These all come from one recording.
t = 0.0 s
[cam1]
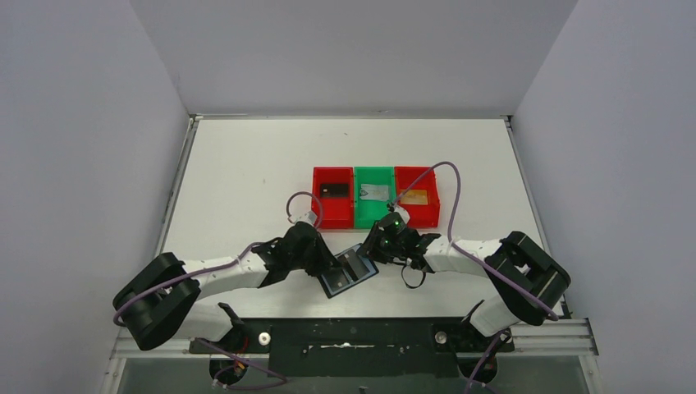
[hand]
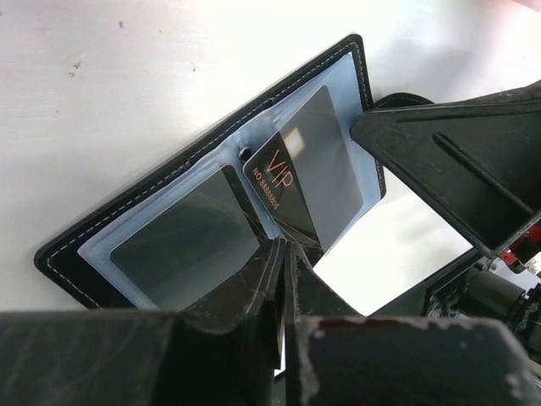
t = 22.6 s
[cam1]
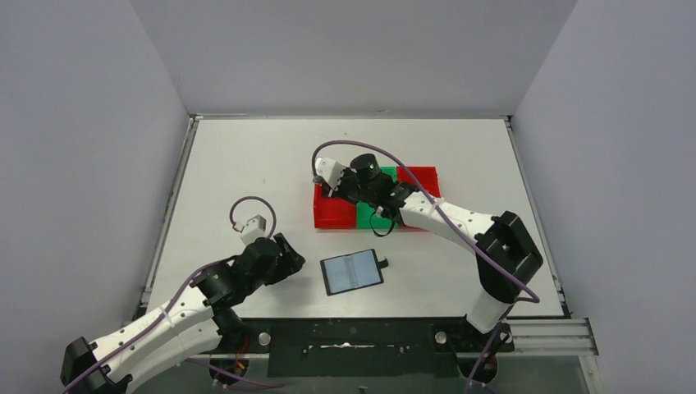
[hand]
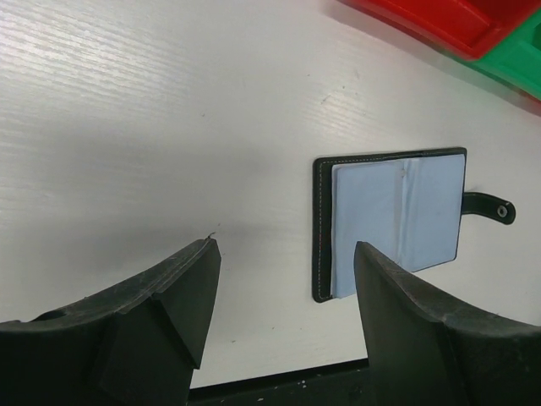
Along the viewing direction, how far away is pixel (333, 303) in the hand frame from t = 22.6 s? 272 mm.
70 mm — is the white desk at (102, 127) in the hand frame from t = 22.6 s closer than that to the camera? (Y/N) N.
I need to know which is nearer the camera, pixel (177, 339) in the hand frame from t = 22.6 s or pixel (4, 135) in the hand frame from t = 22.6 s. Pixel (177, 339) in the hand frame from t = 22.6 s.
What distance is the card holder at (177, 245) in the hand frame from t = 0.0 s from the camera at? 146 mm.
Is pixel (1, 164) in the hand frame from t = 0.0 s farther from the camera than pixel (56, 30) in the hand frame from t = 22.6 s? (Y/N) N.
